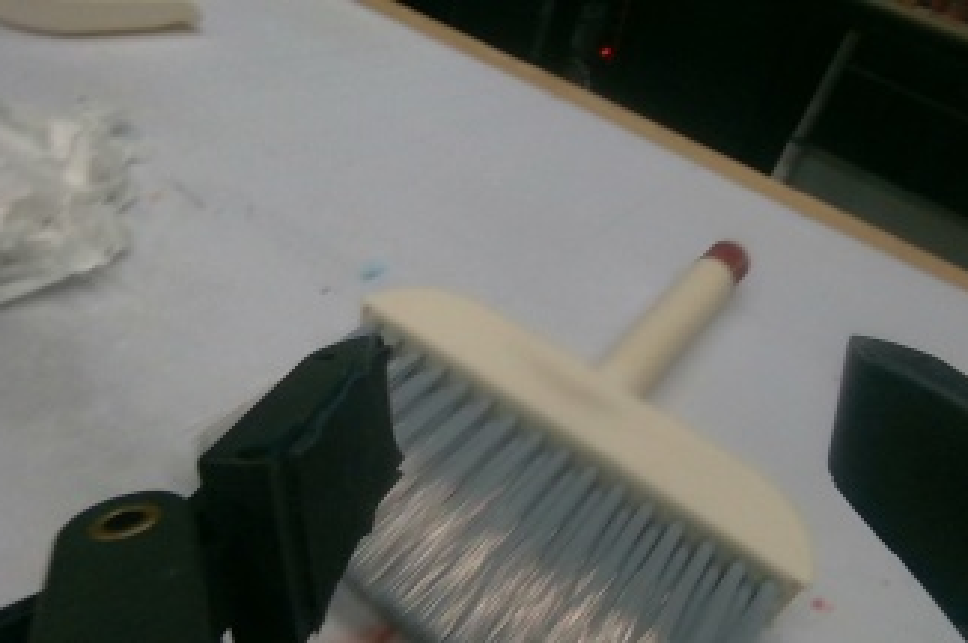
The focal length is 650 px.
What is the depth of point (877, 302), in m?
0.361
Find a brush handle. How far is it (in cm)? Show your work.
Position in the image: (674, 320)
Opposite edges: (659, 300), (695, 332)
Size in pixels = sqrt((695 - 659)**2 + (332 - 300)**2) = 48 px
Physical size ~ 2.0 cm
Depth = focal length * physical size / size in pixels = 650 * 2.0 / 48 = 27.1 cm
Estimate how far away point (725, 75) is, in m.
1.661
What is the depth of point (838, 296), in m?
0.353
